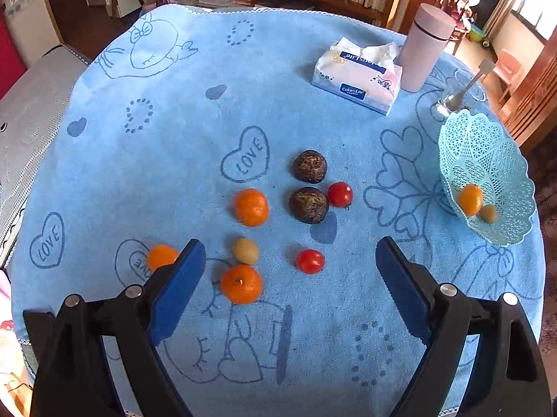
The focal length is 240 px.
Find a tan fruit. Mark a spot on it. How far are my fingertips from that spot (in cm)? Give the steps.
Where the fingertips would meet: pixel (290, 238), depth ≈ 13.1 cm
Tan fruit: pixel (246, 250), depth ≈ 22.5 cm
Ahead = object depth - fingertip depth = 22.5 - 13.1 = 9.4 cm
Right of the fingertips ≈ -4.3 cm
Down from the fingertips ≈ 3.9 cm
Straight-line distance = √(ahead² + right² + down²) = √(9.4² + (-4.3)² + 3.9²) = 11.0 cm
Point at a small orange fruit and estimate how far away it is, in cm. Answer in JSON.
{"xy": [161, 256], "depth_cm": 20.5}
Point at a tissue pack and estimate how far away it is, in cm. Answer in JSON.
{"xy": [356, 76], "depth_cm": 32.0}
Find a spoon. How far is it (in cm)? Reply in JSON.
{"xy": [457, 96], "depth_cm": 32.6}
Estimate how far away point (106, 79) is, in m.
0.29
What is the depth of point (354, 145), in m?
0.32
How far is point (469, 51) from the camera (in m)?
2.33
